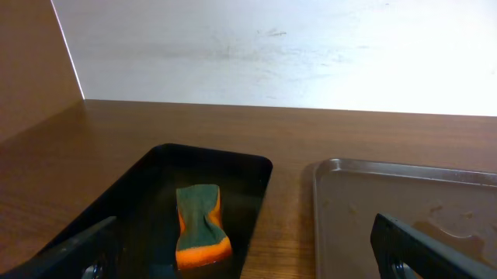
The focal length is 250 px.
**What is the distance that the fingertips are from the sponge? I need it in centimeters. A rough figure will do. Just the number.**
18

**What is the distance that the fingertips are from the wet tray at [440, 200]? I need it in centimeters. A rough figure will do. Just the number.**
36

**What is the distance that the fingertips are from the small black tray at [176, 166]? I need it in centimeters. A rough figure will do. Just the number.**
33

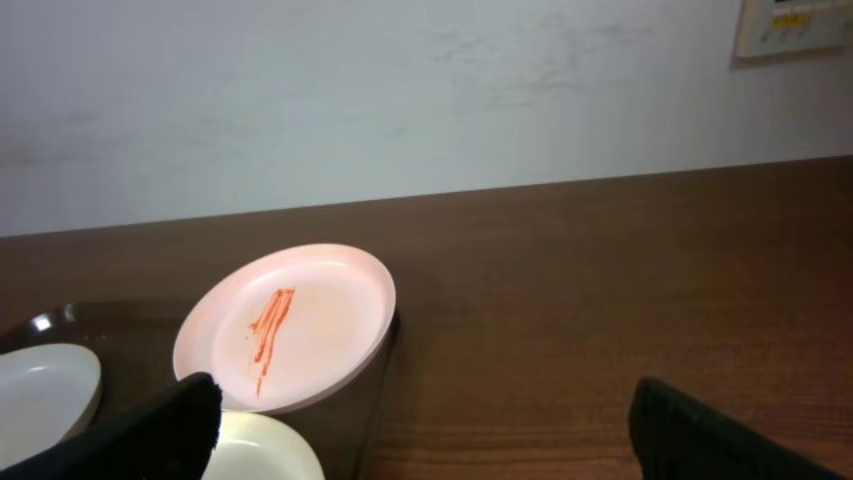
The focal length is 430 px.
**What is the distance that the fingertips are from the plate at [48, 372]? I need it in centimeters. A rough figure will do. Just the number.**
44

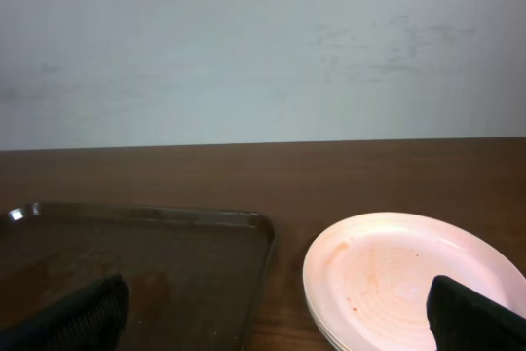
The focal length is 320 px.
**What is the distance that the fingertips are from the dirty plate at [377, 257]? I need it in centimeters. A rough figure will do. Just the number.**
25

